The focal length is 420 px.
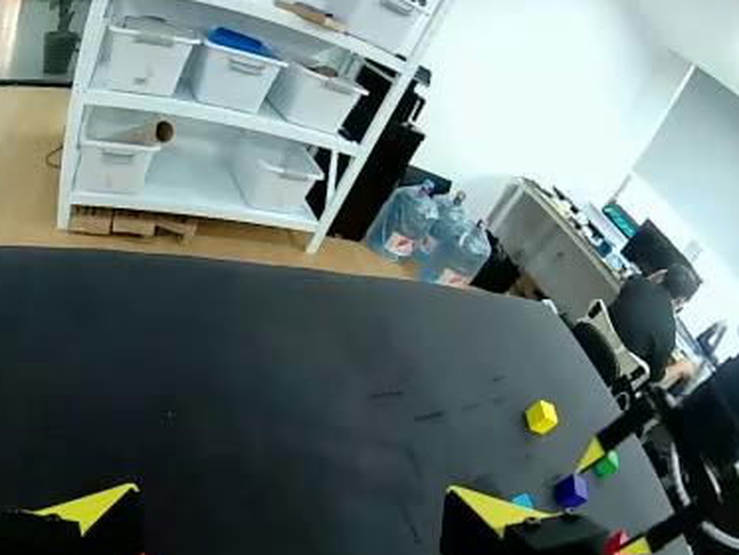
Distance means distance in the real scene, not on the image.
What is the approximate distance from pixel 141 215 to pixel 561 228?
305.9cm

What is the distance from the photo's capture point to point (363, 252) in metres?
2.192

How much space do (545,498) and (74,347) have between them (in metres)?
0.524

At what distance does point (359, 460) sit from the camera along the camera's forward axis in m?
0.333

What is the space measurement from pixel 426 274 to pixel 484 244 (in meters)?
0.358

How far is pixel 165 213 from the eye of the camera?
1514 millimetres

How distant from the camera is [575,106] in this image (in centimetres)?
270.0

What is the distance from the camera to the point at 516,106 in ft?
8.403

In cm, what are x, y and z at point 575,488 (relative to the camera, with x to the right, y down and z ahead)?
(26.6, 24.0, 41.9)

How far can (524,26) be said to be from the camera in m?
2.194

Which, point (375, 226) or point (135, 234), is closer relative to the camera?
point (135, 234)

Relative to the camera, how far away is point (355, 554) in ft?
0.859

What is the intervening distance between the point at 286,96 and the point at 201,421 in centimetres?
142.7

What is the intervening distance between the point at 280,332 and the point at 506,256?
2202mm

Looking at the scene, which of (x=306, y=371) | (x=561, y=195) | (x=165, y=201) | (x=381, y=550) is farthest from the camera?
(x=561, y=195)

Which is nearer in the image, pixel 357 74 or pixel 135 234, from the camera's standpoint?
pixel 135 234

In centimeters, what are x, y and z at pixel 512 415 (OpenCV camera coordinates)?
(19.6, 17.4, 51.2)

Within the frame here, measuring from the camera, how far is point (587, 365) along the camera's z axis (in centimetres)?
81.7

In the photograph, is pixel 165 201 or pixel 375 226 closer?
pixel 165 201

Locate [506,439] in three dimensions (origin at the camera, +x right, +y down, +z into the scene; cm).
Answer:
(17.4, 18.9, 46.6)

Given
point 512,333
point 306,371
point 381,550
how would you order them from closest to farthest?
point 381,550 < point 306,371 < point 512,333

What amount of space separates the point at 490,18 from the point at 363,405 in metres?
2.539

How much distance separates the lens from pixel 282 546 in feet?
0.786
